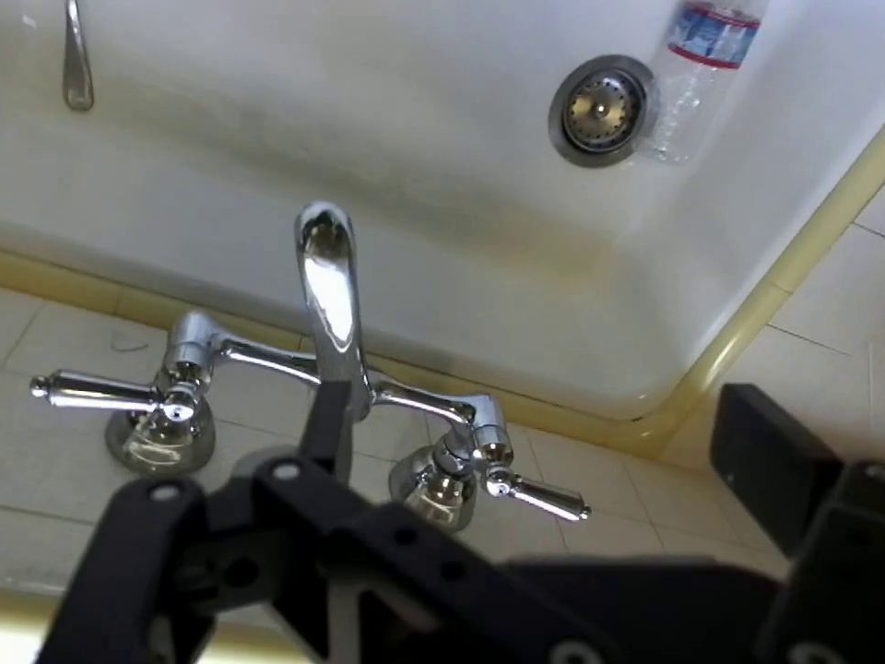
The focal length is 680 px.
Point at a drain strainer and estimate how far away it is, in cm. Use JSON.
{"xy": [603, 102], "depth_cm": 66.7}
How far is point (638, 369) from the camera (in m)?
0.686
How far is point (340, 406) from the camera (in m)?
0.142
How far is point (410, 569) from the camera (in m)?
0.085
